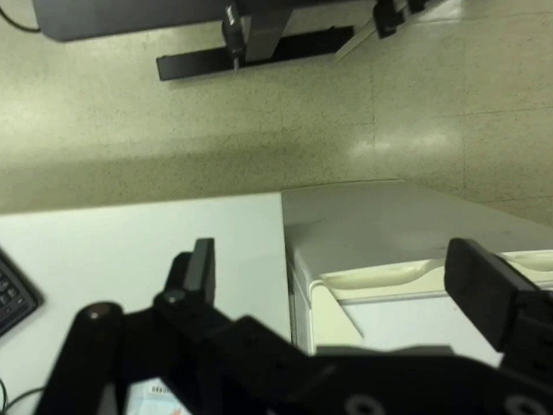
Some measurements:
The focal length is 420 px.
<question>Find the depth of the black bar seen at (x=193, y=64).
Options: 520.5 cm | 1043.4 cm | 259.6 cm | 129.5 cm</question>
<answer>129.5 cm</answer>
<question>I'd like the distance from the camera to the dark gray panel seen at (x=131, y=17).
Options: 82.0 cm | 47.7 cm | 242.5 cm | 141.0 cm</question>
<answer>47.7 cm</answer>
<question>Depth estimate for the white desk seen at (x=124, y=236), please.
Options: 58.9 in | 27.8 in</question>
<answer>27.8 in</answer>
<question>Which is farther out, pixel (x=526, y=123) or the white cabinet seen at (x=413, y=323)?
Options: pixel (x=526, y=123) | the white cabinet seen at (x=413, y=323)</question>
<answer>pixel (x=526, y=123)</answer>
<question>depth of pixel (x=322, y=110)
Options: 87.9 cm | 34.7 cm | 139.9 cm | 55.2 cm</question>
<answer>139.9 cm</answer>
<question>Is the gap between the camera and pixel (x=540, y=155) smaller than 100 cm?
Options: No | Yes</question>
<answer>No</answer>
